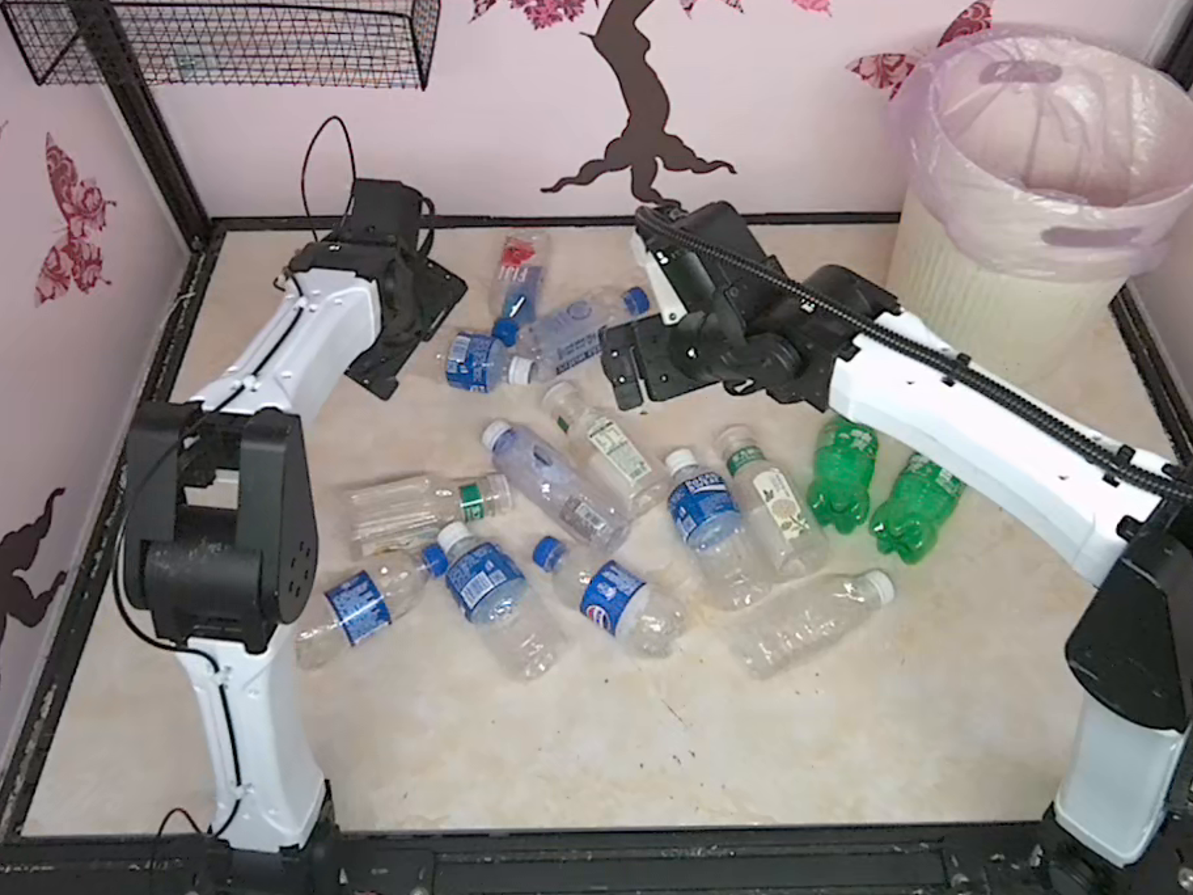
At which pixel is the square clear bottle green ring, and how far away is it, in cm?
(396, 513), 95.3 cm
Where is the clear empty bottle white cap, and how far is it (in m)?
(765, 637), 0.881 m
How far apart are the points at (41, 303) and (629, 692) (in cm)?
68.7
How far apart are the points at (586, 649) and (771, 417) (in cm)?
32.6
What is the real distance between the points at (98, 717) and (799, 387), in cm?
69.6
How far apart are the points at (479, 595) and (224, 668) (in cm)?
31.5
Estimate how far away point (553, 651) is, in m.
0.855
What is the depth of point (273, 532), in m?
0.524
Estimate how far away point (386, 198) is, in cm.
79.1
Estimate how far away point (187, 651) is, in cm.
55.6
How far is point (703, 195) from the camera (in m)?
1.259
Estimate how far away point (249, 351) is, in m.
0.604
